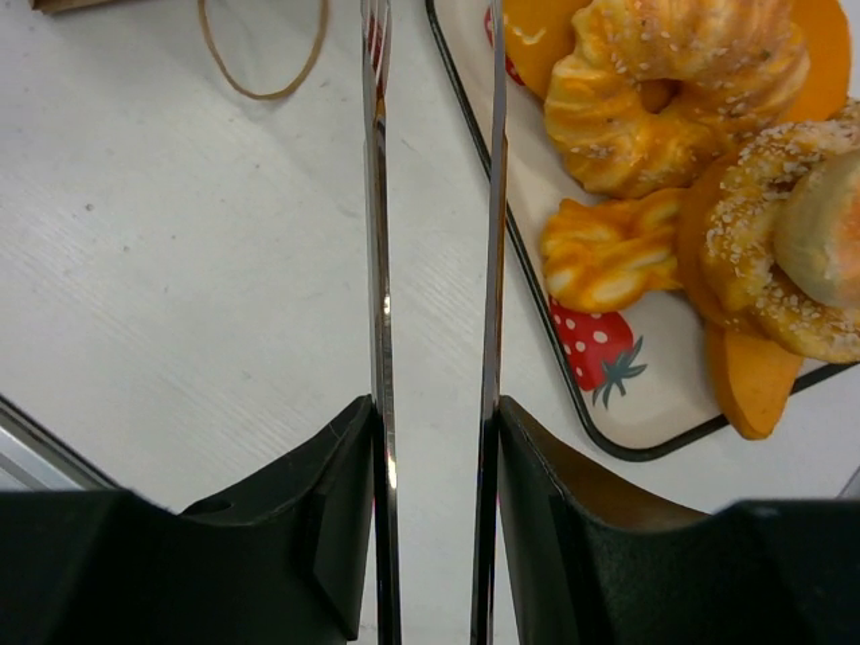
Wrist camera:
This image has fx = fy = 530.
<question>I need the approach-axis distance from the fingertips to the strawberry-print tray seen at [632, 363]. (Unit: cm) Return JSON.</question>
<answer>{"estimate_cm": 12.9}</answer>
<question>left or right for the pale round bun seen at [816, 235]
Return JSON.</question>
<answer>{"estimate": "right"}</answer>
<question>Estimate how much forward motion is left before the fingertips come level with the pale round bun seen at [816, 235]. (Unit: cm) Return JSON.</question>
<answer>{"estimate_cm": 6.8}</answer>
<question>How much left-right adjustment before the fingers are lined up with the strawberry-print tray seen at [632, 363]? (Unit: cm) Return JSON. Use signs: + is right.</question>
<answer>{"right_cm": 13.0}</answer>
